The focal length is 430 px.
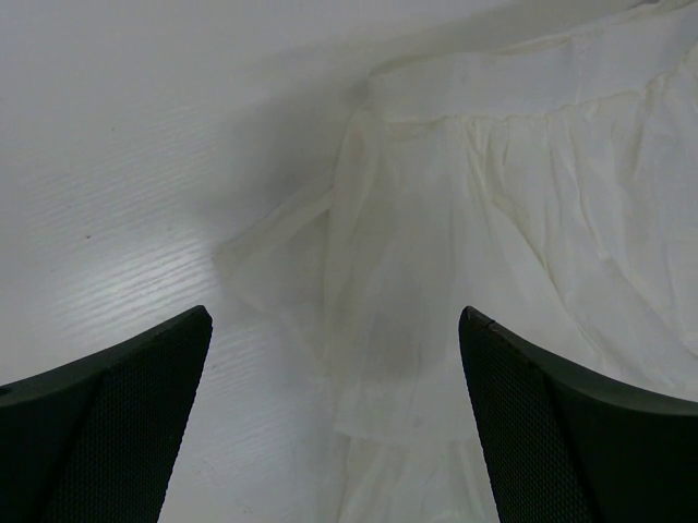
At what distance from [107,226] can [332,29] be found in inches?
6.73

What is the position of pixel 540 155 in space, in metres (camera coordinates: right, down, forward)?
(0.114, -0.066, 0.253)

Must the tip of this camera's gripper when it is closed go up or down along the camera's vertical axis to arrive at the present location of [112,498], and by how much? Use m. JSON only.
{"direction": "down", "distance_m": 0.032}

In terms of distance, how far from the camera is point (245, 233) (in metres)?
0.26

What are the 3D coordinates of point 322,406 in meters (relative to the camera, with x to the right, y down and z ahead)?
(-0.017, 0.092, 0.279)

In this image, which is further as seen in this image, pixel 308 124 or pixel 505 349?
pixel 308 124

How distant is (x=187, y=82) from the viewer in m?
0.24

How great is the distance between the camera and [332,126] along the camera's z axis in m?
0.26

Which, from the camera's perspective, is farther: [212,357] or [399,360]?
[399,360]

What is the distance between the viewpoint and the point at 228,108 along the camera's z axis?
24.3 centimetres

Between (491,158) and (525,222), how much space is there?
4.6cm

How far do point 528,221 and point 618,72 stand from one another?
0.10 metres

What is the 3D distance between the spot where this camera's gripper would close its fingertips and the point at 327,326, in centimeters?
12.5

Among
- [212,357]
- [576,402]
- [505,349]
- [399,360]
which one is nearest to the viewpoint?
[576,402]

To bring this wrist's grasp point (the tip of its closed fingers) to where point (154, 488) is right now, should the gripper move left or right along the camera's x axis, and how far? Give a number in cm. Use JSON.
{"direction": "left", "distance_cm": 4.3}

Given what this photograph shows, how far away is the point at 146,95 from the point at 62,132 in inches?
1.92

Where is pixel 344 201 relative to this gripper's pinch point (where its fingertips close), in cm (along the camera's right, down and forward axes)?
(0.3, -5.6, 11.3)

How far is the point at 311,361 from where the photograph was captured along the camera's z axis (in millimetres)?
273

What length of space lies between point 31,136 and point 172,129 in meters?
0.07

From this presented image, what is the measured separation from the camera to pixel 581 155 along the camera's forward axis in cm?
25.6

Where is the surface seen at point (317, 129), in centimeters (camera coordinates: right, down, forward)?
(-1.8, -8.1, 25.4)

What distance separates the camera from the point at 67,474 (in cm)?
7.4

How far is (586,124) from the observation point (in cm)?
24.8

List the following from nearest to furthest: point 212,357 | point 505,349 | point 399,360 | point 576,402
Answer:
point 576,402, point 505,349, point 212,357, point 399,360

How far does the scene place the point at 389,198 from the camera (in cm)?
26.7

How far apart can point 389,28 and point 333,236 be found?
5.06 inches

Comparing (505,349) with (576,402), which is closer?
(576,402)
